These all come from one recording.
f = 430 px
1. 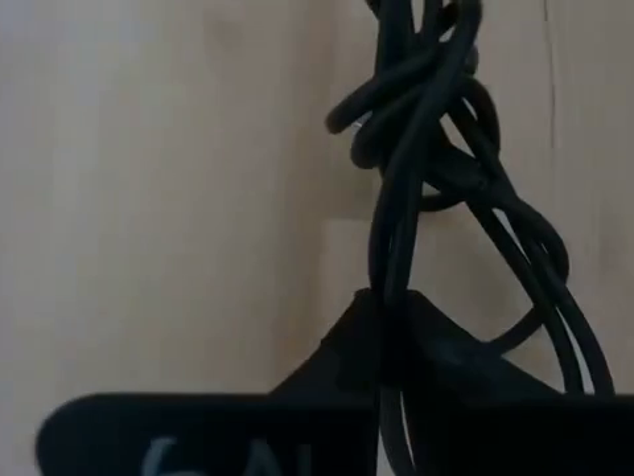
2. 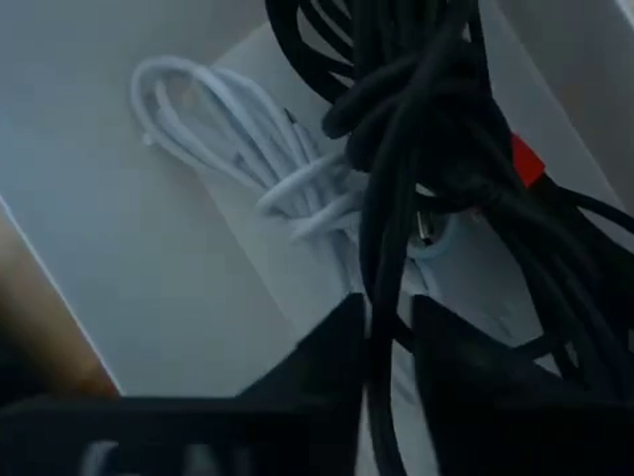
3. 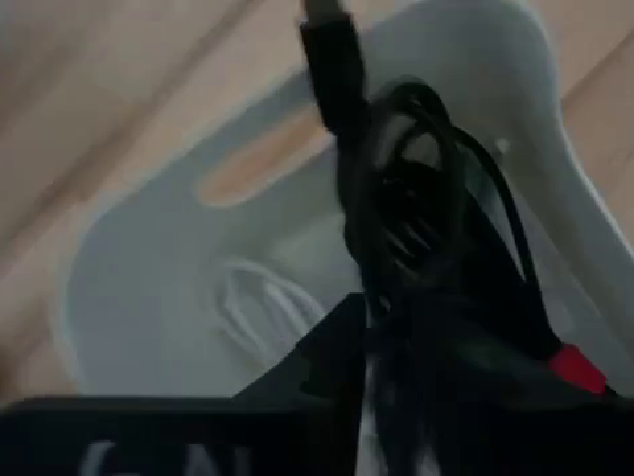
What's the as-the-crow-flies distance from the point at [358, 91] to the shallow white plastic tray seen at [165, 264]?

0.125 meters

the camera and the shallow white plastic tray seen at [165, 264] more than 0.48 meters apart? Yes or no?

no

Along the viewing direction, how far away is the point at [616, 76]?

0.153 meters

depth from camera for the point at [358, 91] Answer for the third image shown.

0.113 meters

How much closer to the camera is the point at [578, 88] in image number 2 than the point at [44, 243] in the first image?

0.027 meters

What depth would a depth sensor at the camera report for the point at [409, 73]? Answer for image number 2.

0.101 meters

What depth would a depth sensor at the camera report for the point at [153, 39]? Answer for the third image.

0.221 meters

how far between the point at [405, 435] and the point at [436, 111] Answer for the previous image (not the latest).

0.121 meters

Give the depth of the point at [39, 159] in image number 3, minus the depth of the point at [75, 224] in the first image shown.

0.084 meters

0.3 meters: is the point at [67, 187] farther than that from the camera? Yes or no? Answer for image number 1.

no

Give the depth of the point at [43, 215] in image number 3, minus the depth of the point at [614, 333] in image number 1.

0.096 meters

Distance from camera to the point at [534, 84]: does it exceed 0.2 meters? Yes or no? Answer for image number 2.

no

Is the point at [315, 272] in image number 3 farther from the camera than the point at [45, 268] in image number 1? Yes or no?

yes

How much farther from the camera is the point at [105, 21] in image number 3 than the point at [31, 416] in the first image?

0.084 meters

